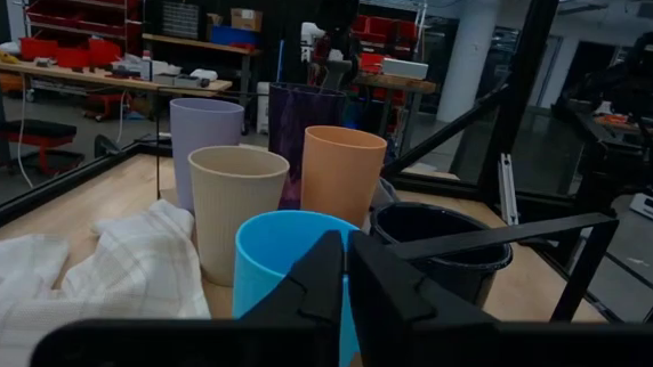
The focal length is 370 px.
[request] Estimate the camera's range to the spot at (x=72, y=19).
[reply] ~403 cm
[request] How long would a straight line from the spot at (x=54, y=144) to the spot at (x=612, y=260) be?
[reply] ~410 cm
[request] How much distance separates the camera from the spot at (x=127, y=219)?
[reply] ~35 cm
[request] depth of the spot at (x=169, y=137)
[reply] ~82 cm
